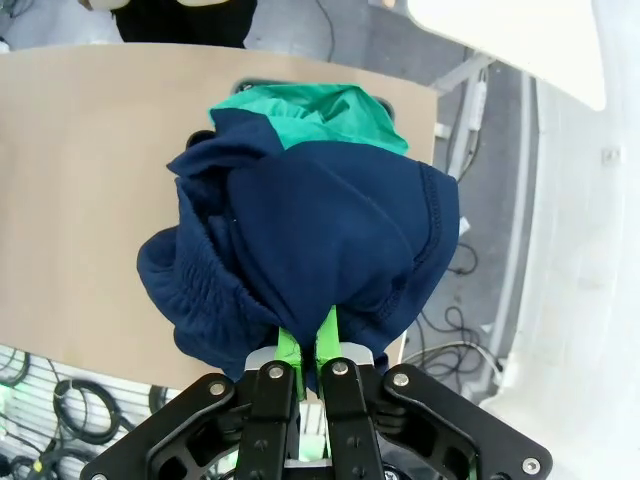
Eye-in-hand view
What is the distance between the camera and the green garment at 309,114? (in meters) 0.432
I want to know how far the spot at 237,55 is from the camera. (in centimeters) 54.8
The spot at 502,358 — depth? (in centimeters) 160.0
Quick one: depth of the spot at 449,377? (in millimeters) 1628
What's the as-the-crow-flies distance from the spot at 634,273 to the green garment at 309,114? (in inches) 50.0
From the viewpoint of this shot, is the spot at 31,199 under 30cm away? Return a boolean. False
